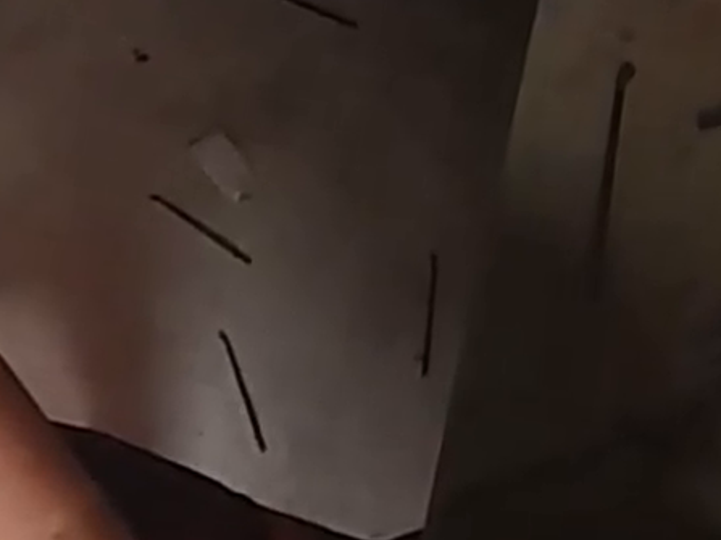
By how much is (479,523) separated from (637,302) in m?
0.12

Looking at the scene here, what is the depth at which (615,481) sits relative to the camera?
0.48 m

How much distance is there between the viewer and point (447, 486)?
473mm

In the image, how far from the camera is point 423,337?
100.6 cm

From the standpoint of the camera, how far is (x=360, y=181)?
1028mm

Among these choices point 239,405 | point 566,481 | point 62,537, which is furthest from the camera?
point 239,405

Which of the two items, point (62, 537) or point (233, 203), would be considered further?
point (233, 203)

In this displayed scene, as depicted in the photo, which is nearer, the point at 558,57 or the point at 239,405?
the point at 558,57

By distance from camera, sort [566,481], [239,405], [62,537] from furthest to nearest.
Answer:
[239,405] > [566,481] > [62,537]

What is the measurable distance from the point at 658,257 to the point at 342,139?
57.0 cm

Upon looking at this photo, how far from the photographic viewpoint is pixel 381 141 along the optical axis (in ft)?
3.40

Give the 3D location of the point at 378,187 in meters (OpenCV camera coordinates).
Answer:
(0.016, -0.073, 1.026)

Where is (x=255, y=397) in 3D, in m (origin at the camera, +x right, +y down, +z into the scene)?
(-0.088, 0.108, 0.994)

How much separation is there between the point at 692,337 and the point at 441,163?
55.2 centimetres

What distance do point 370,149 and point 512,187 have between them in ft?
1.76

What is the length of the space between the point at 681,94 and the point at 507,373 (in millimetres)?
152

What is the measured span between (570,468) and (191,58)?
2.289ft

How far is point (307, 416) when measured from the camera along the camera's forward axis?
0.99 metres

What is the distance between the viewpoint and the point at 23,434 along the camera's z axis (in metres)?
0.31

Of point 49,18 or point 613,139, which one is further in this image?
point 49,18

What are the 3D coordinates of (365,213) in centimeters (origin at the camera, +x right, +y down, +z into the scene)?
(0.5, -5.0, 102.4)

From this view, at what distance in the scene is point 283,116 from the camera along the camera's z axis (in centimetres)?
105.2

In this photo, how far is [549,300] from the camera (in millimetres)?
493
